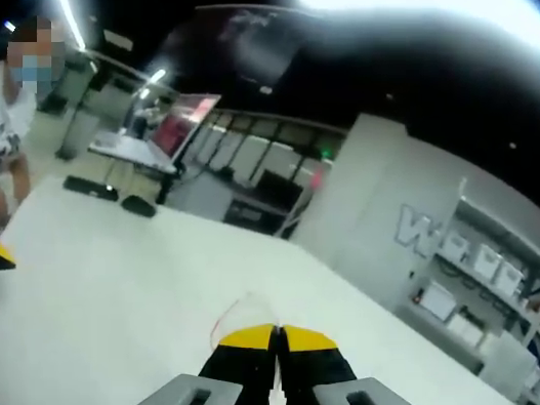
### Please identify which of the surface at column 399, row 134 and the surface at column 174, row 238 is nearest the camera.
surface at column 174, row 238

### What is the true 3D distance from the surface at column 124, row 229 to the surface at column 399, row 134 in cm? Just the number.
306

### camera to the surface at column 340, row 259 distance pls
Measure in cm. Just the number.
247

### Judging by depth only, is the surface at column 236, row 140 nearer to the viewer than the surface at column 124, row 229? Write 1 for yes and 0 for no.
0

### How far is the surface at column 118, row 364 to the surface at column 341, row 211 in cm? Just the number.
276

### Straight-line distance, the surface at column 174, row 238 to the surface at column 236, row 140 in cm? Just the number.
455

